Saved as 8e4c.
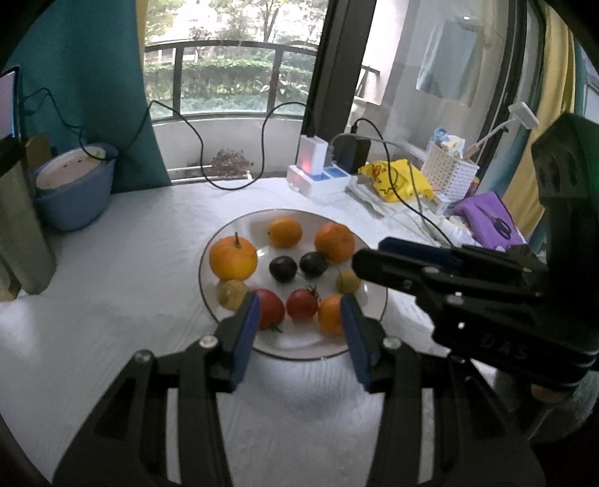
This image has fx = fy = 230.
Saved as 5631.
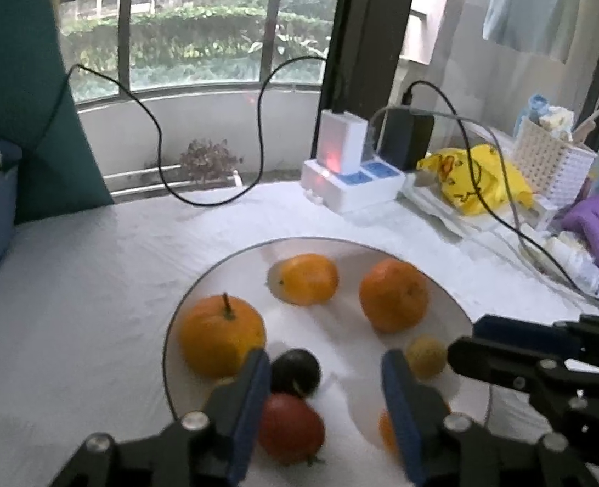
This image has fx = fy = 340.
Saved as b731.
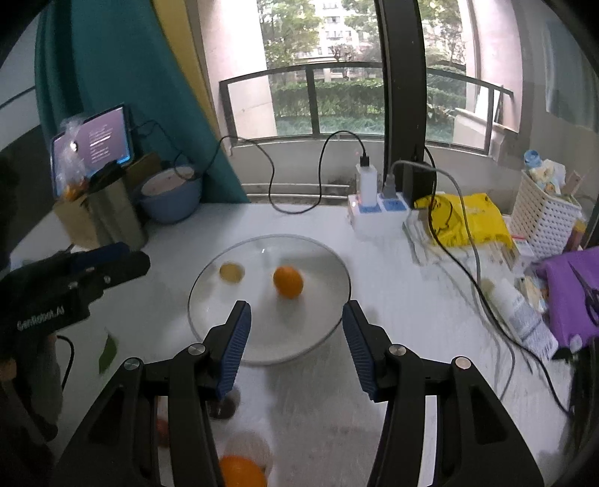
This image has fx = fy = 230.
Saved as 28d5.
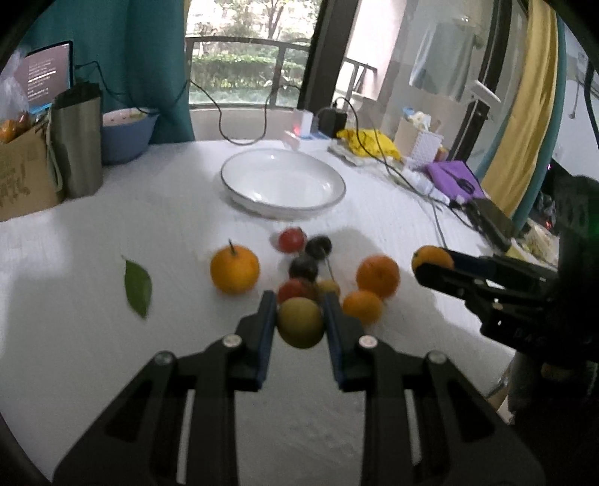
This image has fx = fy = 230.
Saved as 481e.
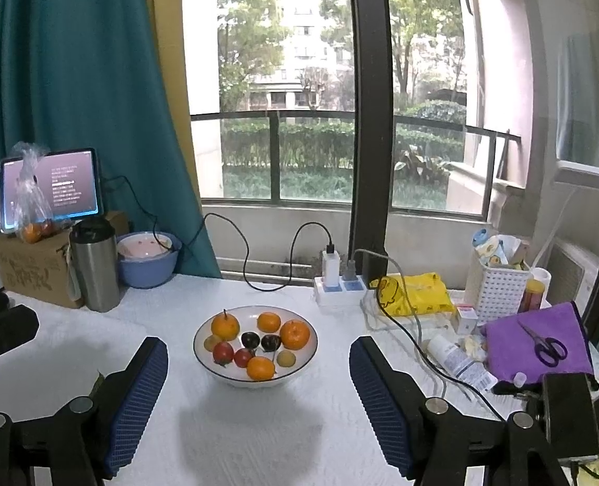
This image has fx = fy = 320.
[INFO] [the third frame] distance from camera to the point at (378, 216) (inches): 12.9
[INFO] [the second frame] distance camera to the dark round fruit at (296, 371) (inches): 5.9
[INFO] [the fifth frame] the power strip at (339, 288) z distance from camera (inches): 23.3
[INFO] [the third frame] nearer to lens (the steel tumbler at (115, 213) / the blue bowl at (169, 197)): steel tumbler
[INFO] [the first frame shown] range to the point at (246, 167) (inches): 60.3
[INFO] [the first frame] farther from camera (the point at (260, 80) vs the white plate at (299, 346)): point at (260, 80)
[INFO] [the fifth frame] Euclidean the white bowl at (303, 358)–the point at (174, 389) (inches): 7.1
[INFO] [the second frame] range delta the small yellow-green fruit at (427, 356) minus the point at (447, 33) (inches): -56.9
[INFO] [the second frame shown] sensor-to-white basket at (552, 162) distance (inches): 13.1
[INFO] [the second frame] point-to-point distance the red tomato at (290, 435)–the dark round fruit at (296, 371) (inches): 1.3
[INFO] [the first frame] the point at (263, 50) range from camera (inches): 50.2
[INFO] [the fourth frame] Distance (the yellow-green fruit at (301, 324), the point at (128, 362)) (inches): 5.5
